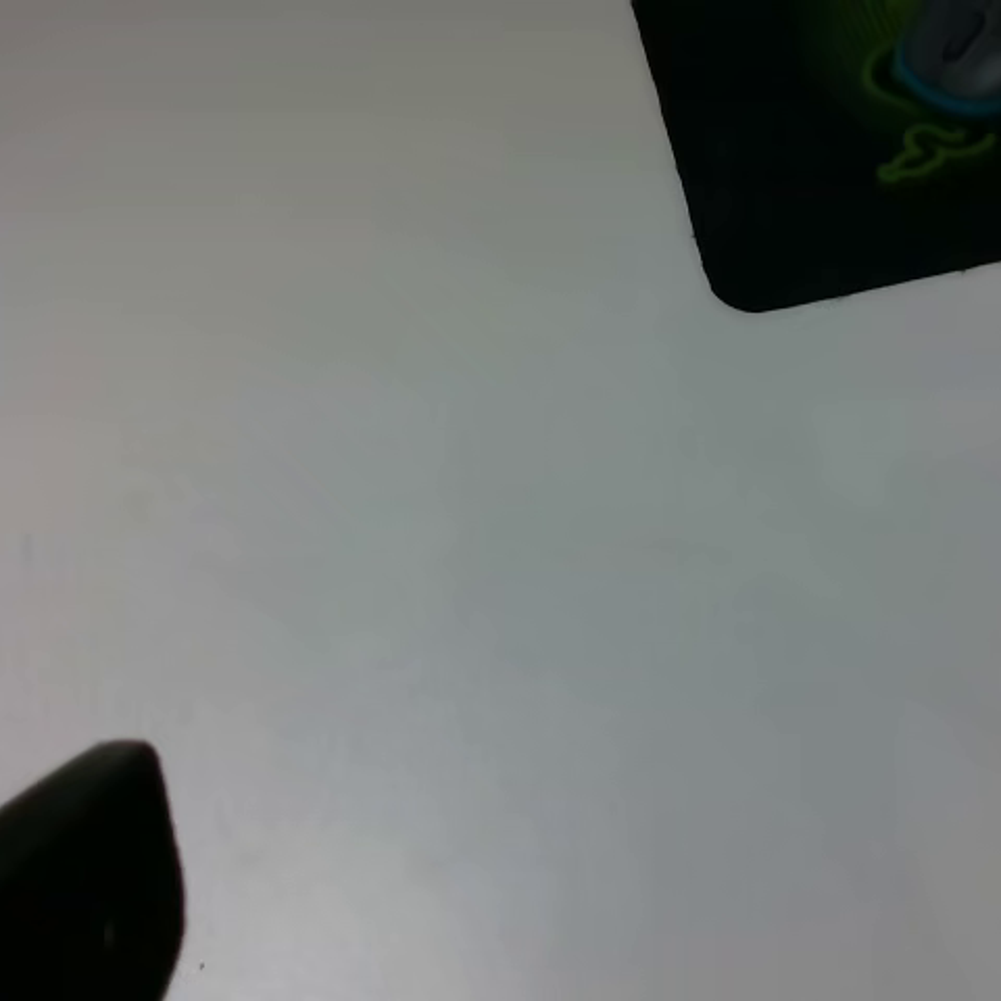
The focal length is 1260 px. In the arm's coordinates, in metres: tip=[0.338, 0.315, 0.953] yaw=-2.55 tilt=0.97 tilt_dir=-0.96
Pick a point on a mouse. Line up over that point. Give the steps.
Mouse: at (974, 57)
Spot straight below the gripper: below the image
Error right in the image: about 0.116 m
Error up in the image: about 0.355 m
Image right, in the arm's axes = (cos(yaw), sin(yaw)) = (cos(-2.55), sin(-2.55)) = (-0.830, -0.558)
Image up, in the arm's axes = (-sin(yaw), cos(yaw)) = (0.558, -0.830)
Move = error right * image right + error up * image up = 0.116 * (-0.830, -0.558) + 0.355 * (0.558, -0.830) = (0.102, -0.359) m
Target = tip + move = (0.338, 0.315) + (0.102, -0.359) = (0.440, -0.044) m
Length of the move = sqrt(0.102^2 + (-0.359)^2) = 0.373 m
Lined up to begin with (within 0.02 m)? 0.373 >= 0.02, so no
